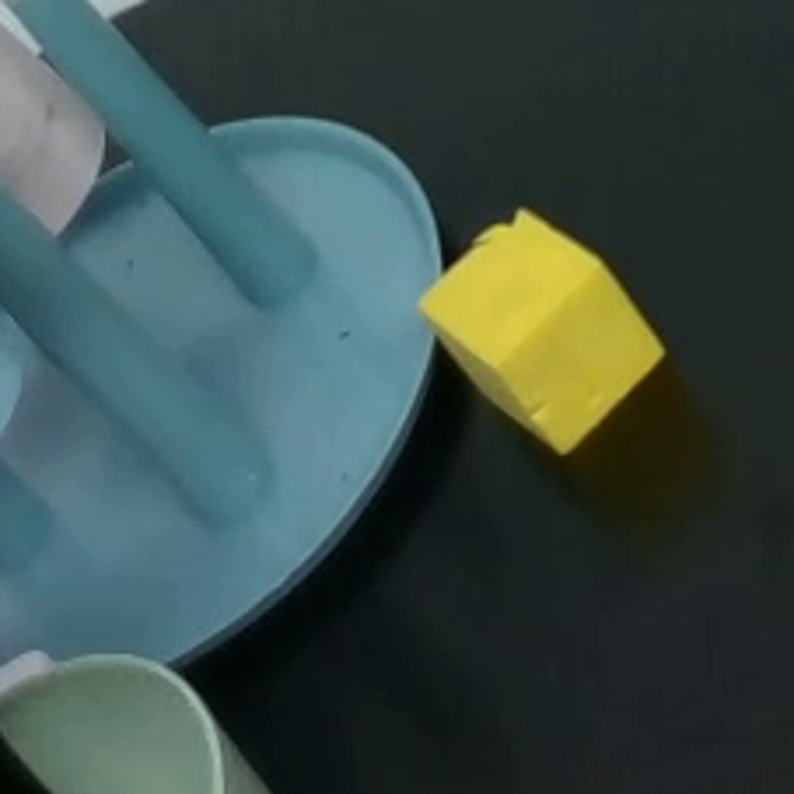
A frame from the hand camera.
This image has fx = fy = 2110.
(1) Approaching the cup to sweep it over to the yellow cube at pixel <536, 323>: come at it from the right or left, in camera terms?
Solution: left
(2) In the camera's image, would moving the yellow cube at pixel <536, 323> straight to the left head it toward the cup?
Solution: yes
